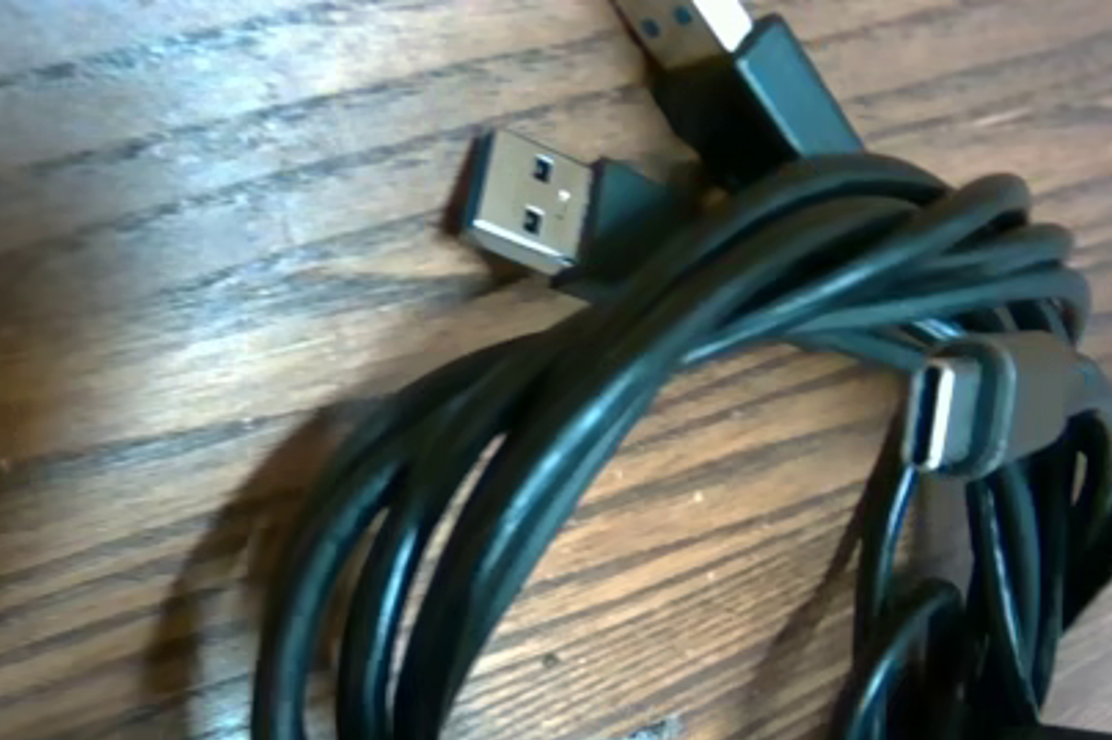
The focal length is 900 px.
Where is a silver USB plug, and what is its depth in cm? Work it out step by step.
Pixel: (529, 182)
Edges: (505, 258), (547, 150)
Size in the image = √((547 − 505)² + (258 − 150)²) = 116 px
True size ≈ 1.3 cm
Depth = focal length × true size / size in the image = 900 × 1.3 / 116 = 10.1 cm
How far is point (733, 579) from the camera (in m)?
0.139
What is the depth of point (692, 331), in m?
0.085
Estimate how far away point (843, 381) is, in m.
0.137
